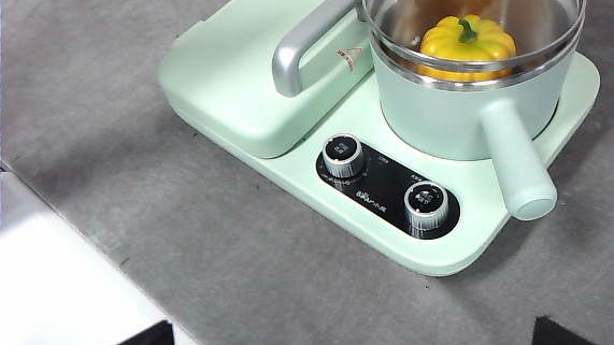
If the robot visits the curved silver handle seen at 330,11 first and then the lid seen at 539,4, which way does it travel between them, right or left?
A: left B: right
B

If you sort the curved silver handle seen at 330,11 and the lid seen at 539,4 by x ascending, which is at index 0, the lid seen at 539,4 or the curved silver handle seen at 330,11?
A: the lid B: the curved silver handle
B

